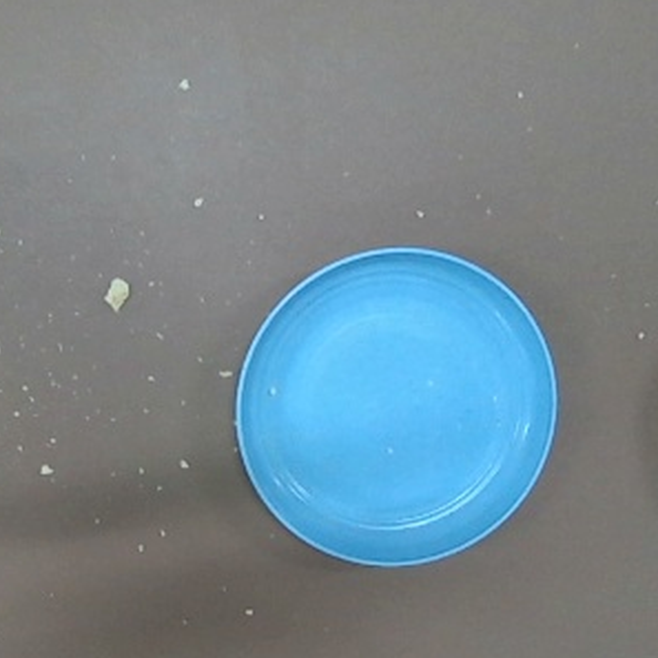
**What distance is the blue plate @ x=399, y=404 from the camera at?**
0.548 metres

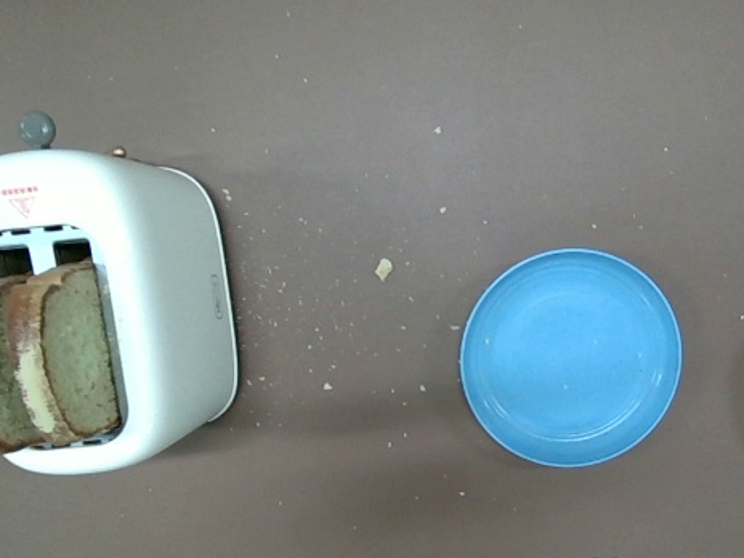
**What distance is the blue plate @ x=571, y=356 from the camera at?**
0.576 metres

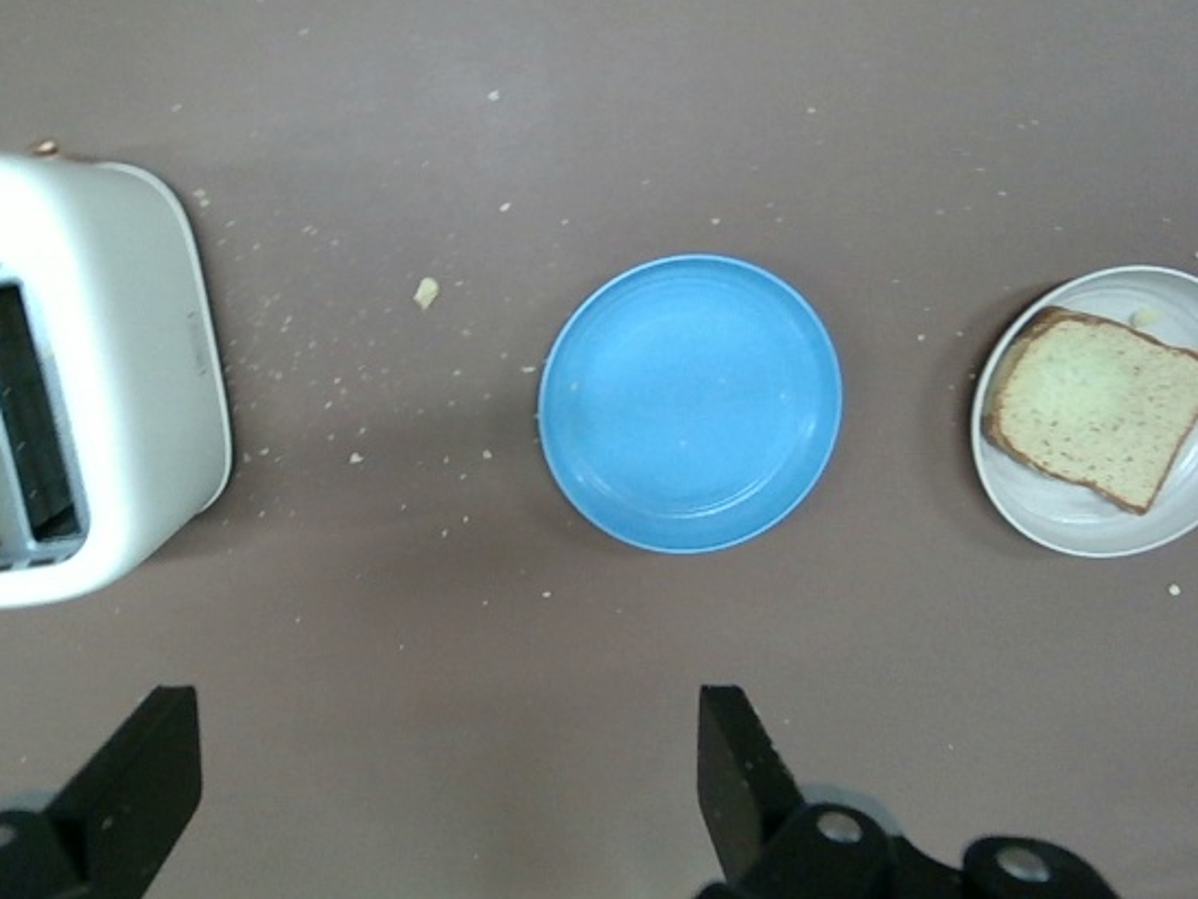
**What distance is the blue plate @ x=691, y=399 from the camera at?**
0.571 metres

